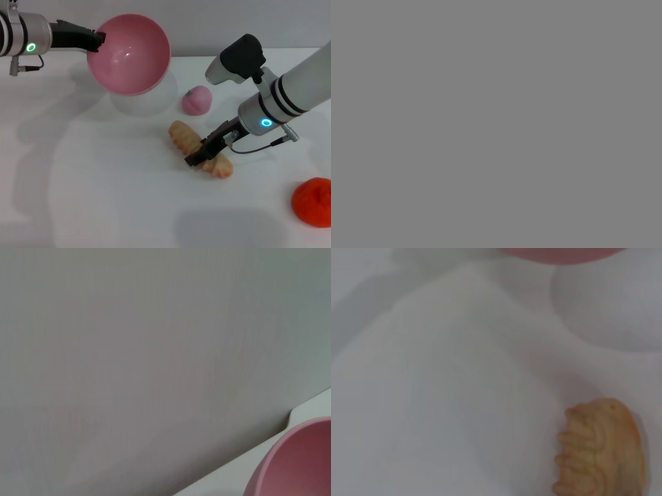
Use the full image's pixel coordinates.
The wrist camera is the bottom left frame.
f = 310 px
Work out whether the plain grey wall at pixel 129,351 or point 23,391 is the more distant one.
The plain grey wall at pixel 129,351
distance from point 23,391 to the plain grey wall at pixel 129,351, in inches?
About 3.4 inches
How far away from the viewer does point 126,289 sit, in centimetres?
About 23.2 centimetres
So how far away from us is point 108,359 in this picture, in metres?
About 0.254 metres
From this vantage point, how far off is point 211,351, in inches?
About 12.7 inches
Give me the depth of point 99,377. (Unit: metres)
About 0.257 metres
